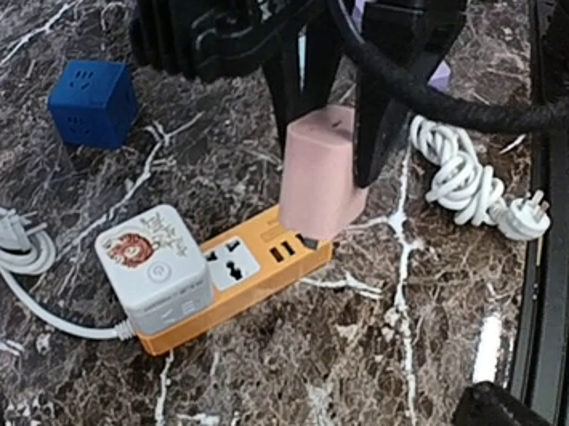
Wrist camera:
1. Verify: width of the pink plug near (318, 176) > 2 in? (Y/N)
N.
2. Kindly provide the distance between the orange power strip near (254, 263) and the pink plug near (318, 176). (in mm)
About 190 mm.
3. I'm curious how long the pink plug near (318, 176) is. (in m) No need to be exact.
About 0.05 m.
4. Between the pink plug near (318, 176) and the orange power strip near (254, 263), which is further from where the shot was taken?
The orange power strip.
